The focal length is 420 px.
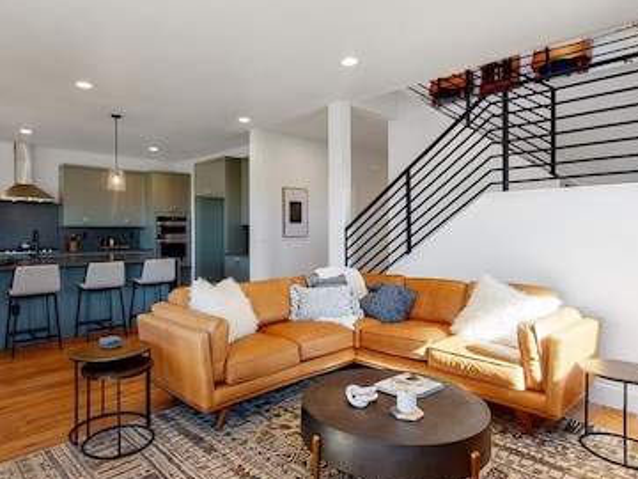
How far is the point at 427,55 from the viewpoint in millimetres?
3639

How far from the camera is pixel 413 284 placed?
13.6ft

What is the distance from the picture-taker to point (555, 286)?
144 inches

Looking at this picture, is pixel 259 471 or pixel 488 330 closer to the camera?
pixel 259 471

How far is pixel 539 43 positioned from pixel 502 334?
2.30m

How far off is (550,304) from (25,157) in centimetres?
740

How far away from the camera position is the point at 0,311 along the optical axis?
424 cm

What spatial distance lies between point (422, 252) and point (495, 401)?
188 centimetres

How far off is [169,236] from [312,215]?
2.91 metres

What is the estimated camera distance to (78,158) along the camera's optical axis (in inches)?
291

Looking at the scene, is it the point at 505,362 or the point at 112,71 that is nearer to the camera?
the point at 505,362

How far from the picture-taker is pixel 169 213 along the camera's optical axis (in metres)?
8.00

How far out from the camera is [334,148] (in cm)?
495

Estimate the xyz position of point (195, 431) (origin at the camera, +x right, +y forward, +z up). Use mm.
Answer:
(-808, 2695, -1235)

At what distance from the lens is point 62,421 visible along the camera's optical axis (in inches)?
109

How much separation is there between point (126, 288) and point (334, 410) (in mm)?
4165

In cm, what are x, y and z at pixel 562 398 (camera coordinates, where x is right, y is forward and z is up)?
(146, 275, -96)

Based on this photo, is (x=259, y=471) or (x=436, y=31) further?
(x=436, y=31)

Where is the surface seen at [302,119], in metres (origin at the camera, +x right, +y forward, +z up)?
(-0.25, 5.52, 1.59)

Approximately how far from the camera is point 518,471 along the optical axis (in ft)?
8.00

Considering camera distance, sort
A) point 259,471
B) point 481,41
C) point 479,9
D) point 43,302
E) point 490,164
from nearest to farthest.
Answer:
point 259,471 < point 479,9 < point 481,41 < point 43,302 < point 490,164

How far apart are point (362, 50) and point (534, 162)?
8.84 ft

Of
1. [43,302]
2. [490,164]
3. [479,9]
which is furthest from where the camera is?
[490,164]
